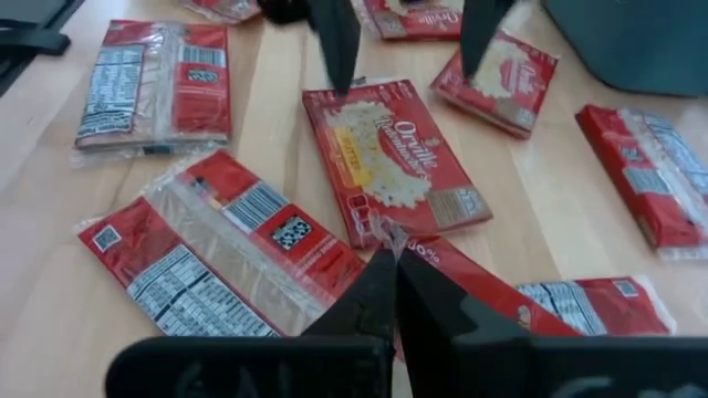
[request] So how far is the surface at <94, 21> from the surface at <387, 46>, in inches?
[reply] ~11.5 in
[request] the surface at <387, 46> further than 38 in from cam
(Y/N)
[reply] N
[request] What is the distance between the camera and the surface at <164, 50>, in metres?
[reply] ~0.310 m
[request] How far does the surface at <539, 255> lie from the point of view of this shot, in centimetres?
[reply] ~25.6 cm
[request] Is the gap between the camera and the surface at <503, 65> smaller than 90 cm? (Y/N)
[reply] Y
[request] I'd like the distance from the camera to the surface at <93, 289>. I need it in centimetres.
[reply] ~19.9 cm
